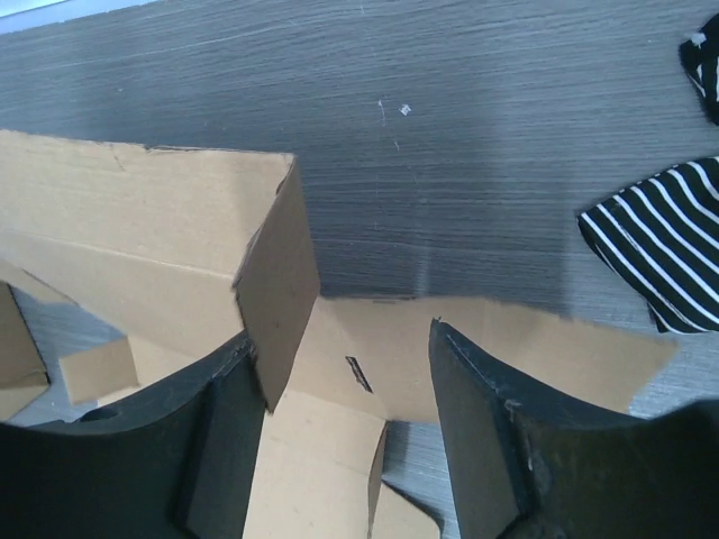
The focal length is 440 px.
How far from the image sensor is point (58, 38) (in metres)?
0.44

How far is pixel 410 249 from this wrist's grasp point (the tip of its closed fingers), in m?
0.17

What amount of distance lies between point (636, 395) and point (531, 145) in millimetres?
167

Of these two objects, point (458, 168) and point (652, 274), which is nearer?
point (652, 274)

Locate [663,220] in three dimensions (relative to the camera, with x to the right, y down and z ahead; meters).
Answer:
(0.173, -0.030, 0.244)

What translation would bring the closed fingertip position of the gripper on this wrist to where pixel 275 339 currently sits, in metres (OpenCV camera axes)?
(-0.024, 0.004, 0.002)

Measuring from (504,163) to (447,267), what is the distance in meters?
0.08

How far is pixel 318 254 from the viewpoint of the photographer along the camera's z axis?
0.35 metres

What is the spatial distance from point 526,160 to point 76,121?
43.3cm

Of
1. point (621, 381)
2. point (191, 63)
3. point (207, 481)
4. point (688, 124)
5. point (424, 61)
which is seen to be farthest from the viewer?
point (191, 63)

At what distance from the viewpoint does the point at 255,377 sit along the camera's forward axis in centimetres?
12.3

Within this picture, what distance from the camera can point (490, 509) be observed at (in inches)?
3.25

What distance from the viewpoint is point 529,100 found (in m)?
0.27

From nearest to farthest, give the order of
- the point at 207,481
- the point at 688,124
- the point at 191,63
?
the point at 207,481
the point at 688,124
the point at 191,63

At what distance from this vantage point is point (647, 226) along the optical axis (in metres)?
0.25

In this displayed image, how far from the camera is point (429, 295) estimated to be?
31.4 cm

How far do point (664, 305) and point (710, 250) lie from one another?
0.121 ft

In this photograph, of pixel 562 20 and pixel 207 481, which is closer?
pixel 207 481

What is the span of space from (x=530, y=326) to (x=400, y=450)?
13.8 cm

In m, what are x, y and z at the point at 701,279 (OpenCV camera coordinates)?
(0.190, 0.002, 0.238)

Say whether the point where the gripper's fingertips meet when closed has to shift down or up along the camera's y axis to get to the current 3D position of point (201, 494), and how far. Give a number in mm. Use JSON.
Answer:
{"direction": "down", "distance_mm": 23}

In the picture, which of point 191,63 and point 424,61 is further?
point 191,63

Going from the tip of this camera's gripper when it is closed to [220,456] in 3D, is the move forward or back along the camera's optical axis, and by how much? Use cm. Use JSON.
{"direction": "back", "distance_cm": 5.7}

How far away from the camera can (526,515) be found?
0.228ft

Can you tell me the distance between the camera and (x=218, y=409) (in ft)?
0.30

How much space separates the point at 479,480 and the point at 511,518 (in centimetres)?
1.8

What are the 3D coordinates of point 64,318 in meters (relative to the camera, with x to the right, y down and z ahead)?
(-0.322, 0.049, 0.488)
